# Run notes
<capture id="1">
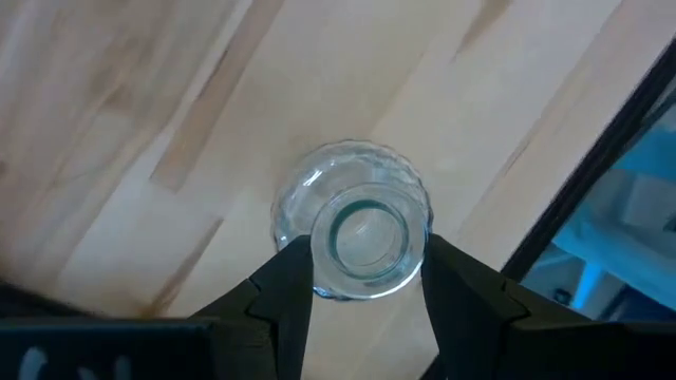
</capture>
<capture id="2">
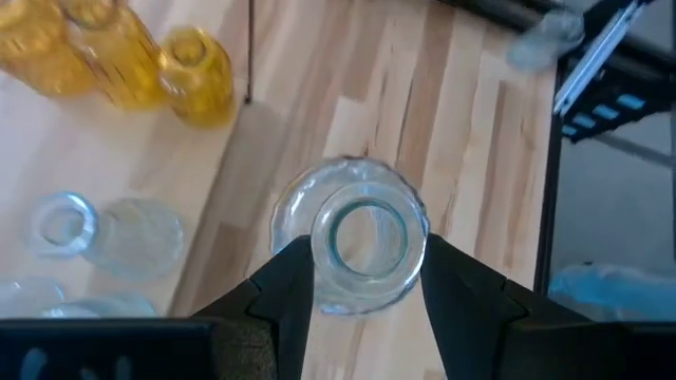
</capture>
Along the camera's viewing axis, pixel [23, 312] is 11.0 inches out.
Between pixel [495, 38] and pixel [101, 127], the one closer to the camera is pixel [101, 127].
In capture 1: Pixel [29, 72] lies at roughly 6.0 inches from the camera.
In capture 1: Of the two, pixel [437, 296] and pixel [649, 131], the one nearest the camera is pixel [437, 296].
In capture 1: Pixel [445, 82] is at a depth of 7.8 inches.
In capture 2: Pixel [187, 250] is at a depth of 12.5 inches.
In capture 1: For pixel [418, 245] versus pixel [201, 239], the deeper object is pixel [201, 239].
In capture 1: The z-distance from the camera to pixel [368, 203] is 4.2 inches.
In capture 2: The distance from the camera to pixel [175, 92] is 10.9 inches.
